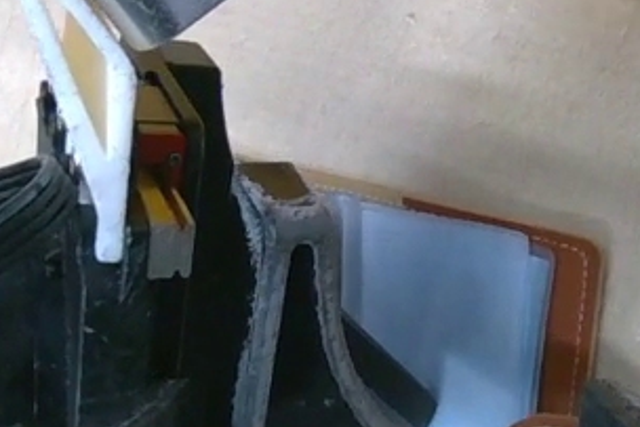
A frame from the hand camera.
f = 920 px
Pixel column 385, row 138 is 0 millimetres above the work surface.
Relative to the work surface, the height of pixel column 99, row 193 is 126 millimetres.
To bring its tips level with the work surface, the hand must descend 97 millimetres.
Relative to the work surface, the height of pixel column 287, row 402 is 98 millimetres.
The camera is 210 millimetres above the work surface.
